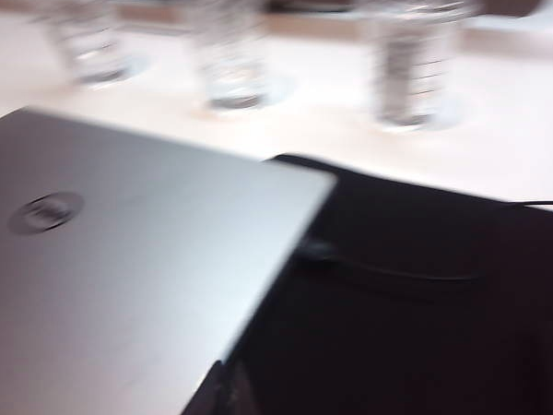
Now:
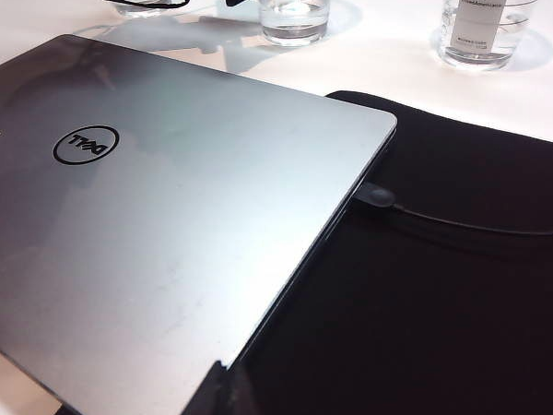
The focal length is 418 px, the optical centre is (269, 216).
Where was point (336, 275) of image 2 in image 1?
[285, 325]
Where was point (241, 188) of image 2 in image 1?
[194, 249]
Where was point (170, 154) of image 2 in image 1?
[125, 220]
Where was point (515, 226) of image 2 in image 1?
[440, 269]
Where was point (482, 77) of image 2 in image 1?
[409, 136]
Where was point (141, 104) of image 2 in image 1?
[96, 173]
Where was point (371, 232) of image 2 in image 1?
[316, 283]
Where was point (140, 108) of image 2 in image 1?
[95, 177]
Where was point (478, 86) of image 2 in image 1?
[405, 145]
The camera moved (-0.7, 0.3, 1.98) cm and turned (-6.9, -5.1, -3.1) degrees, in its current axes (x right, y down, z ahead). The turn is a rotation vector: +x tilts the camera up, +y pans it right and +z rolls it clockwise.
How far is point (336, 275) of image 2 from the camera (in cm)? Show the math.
Same point in image 1: (285, 325)
Lens distortion: small
Without the rotation = (285, 325) rotated by (6.9, 5.1, 3.1) degrees = (317, 275)
Parallax in x = 317 - 336 = -19 px
Pixels from centre = 317 - 269 = 48 px
Depth = (focal length * move right - pixels from centre * move ahead) / parallax = (418 * (-0.7) - 48 * 1.98) / (-19) = (-292.6 - 95.04) / (-19) = -387.64 / (-19) = 20.4 cm
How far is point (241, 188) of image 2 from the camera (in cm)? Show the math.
Same point in image 1: (194, 249)
Lens distortion: small
Without the rotation = (194, 249) rotated by (6.9, 5.1, 3.1) degrees = (232, 195)
Parallax in x = 232 - 241 = -9 px, too small to triangulate
Estimated depth ~ 22.6 cm
